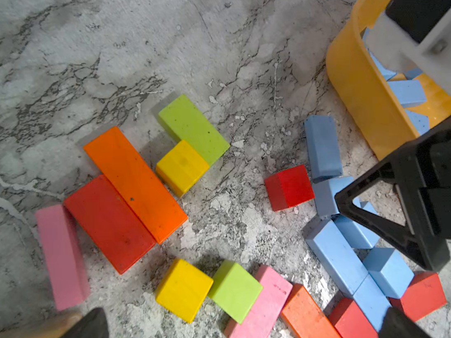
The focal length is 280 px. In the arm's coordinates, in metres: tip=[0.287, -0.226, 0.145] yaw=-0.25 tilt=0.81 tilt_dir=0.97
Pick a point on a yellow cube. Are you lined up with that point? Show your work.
Yellow cube: at (185, 285)
Spot straight below the gripper: (186, 285)
Error right in the picture ~ -0.001 m
Error up in the picture ~ 0.000 m
Picture right, in the arm's axes = (cos(yaw), sin(yaw)) = (cos(-0.25), sin(-0.25)) = (0.969, -0.247)
Picture up, in the arm's axes = (-sin(yaw), cos(yaw)) = (0.247, 0.969)
Move = error right * picture right + error up * picture up = -0.001 * (0.969, -0.247) + 0.000 * (0.247, 0.969) = (-0.001, 0.000) m
Target = tip + move = (0.287, -0.226) + (-0.001, 0.000) = (0.286, -0.226) m
Length of the move = sqrt((-0.001)**2 + 0.000**2) = 0.001 m
Lined up (within 0.02 m)? 0.001 < 0.02, so yes
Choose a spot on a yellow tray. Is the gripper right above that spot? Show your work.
Yellow tray: at (383, 122)
Spot straight below the gripper: (186, 285)
Error right in the picture ~ 0.184 m
Error up in the picture ~ 0.135 m
Picture right, in the arm's axes = (cos(yaw), sin(yaw)) = (cos(-0.25), sin(-0.25)) = (0.969, -0.247)
Picture up, in the arm's axes = (-sin(yaw), cos(yaw)) = (0.247, 0.969)
Move = error right * picture right + error up * picture up = 0.184 * (0.969, -0.247) + 0.135 * (0.247, 0.969) = (0.212, 0.085) m
Target = tip + move = (0.287, -0.226) + (0.212, 0.085) = (0.499, -0.141) m
Length of the move = sqrt(0.212**2 + 0.085**2) = 0.228 m
Lined up (within 0.02 m)? 0.228 >= 0.02, so no
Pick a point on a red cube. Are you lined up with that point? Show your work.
Red cube: at (289, 187)
Spot straight below the gripper: (186, 285)
Error right in the picture ~ 0.082 m
Error up in the picture ~ 0.068 m
Picture right, in the arm's axes = (cos(yaw), sin(yaw)) = (cos(-0.25), sin(-0.25)) = (0.969, -0.247)
Picture up, in the arm's axes = (-sin(yaw), cos(yaw)) = (0.247, 0.969)
Move = error right * picture right + error up * picture up = 0.082 * (0.969, -0.247) + 0.068 * (0.247, 0.969) = (0.096, 0.046) m
Target = tip + move = (0.287, -0.226) + (0.096, 0.046) = (0.383, -0.180) m
Length of the move = sqrt(0.096**2 + 0.046**2) = 0.106 m
Lined up (within 0.02 m)? 0.106 >= 0.02, so no
